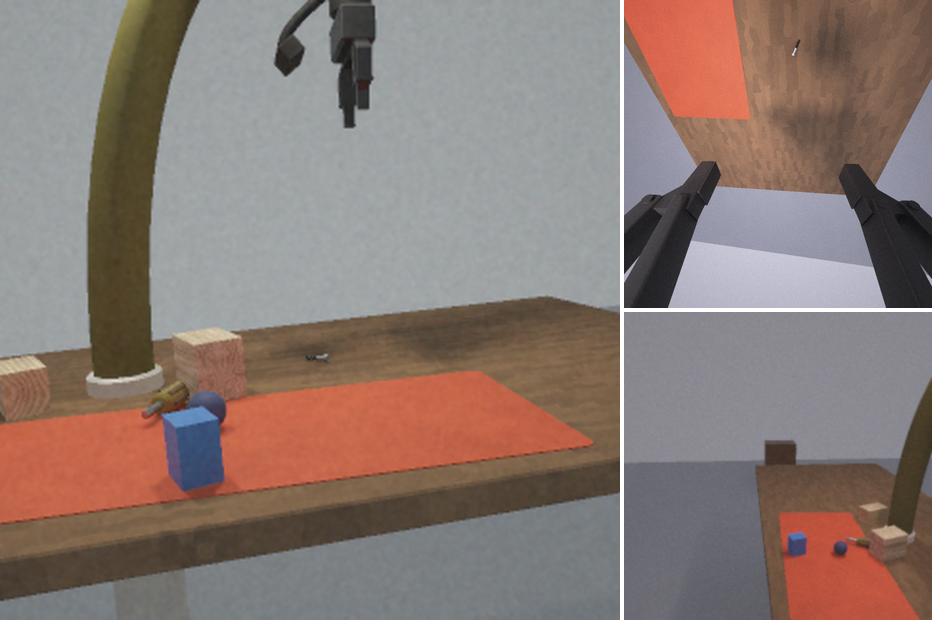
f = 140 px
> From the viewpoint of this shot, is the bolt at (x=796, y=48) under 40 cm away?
Yes
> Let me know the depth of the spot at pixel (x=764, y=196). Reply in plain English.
By my estimate, the spot at pixel (x=764, y=196) is 216.0 cm from the camera.
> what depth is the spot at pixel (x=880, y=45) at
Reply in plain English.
Measured from the camera, the spot at pixel (x=880, y=45) is 26.9 cm away.
